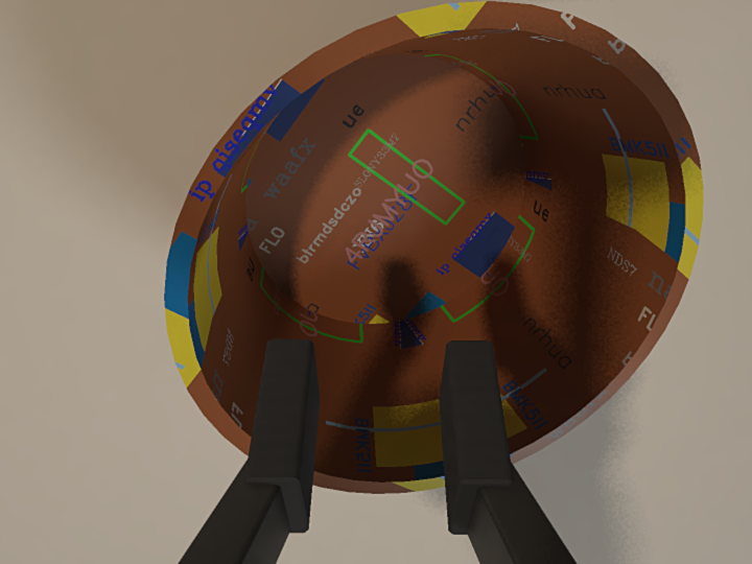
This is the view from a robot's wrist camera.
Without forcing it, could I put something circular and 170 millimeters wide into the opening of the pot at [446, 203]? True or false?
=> false
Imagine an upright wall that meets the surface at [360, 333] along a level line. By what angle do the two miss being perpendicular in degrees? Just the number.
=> 75
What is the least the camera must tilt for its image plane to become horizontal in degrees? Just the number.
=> 34
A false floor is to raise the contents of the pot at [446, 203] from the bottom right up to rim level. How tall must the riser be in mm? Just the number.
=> 57
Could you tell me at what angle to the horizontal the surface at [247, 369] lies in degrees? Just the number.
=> 75
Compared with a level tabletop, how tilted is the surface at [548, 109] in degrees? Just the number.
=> 75
